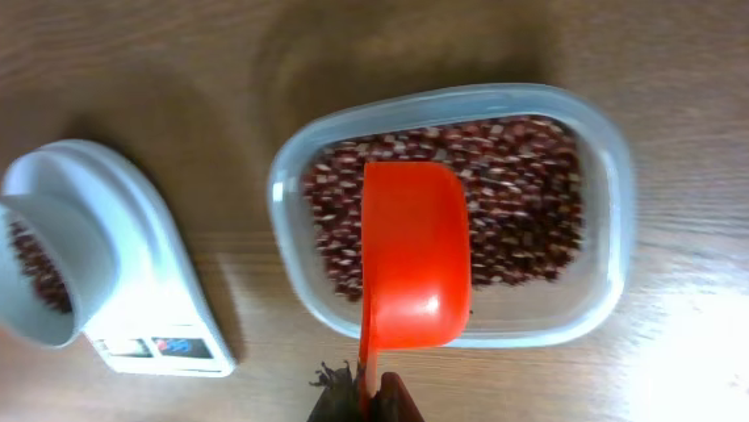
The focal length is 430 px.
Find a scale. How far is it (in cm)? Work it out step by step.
Pixel: (150, 330)
Endpoints: (51, 143), (187, 374)
Apparent size = sqrt((187 - 51)^2 + (374 - 143)^2) = 268 px
Actual size: about 22.3 cm
Depth = focal length * actual size / apparent size = 430 * 22.3 / 268 = 35.8 cm
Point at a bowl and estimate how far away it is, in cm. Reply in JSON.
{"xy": [66, 234], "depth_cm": 28.4}
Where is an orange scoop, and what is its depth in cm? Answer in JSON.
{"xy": [417, 242], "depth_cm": 10.8}
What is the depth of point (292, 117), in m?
0.274
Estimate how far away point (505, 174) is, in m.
0.207
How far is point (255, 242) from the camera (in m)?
0.325
